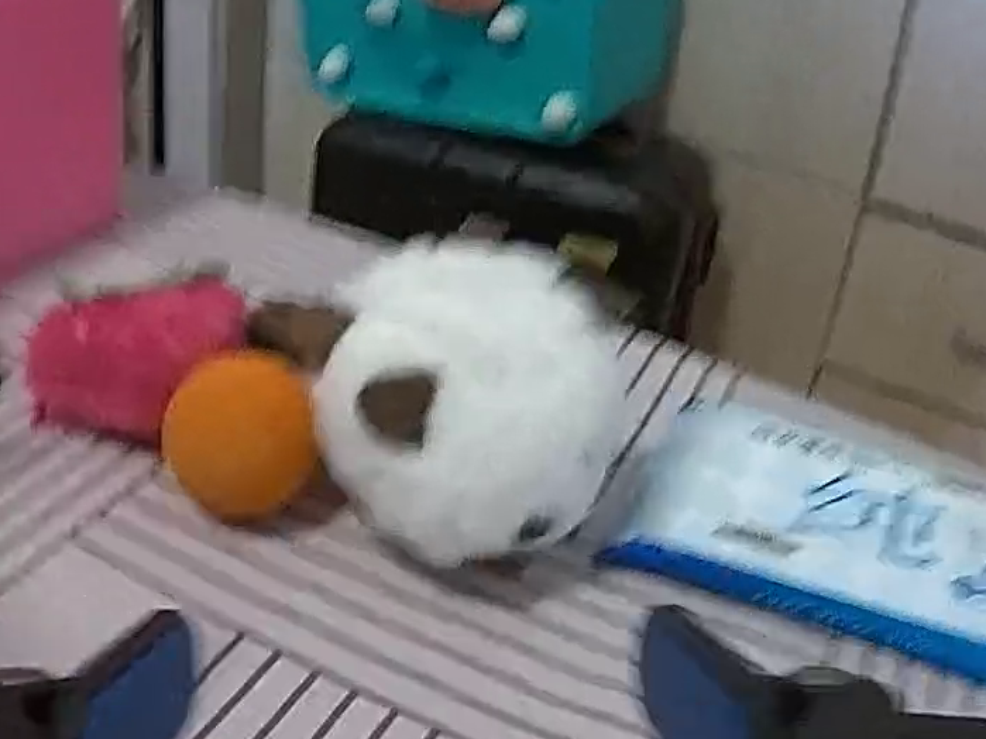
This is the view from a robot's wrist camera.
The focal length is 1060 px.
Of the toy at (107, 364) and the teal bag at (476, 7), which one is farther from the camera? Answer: The teal bag.
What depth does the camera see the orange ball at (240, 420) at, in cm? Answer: 25.8cm.
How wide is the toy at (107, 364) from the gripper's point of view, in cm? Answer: 4.3cm.
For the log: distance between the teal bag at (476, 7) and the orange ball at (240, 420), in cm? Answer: 68.9cm.
